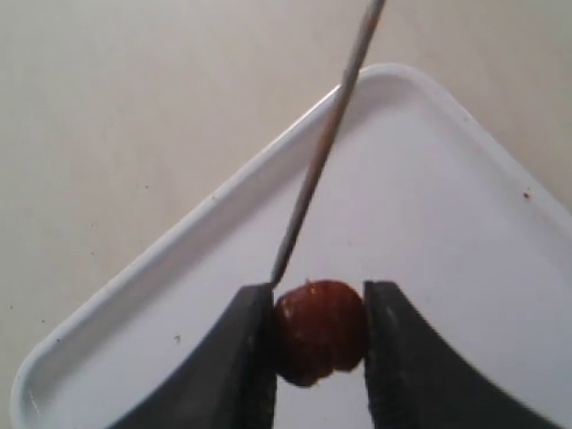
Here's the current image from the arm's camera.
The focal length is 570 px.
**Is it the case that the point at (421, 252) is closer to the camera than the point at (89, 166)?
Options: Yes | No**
Yes

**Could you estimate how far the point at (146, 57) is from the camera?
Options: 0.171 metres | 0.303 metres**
0.303 metres

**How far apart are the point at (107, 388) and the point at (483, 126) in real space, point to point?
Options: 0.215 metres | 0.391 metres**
0.215 metres

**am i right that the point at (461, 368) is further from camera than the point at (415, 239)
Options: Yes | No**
No

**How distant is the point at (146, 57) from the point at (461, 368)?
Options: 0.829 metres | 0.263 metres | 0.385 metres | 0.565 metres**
0.263 metres

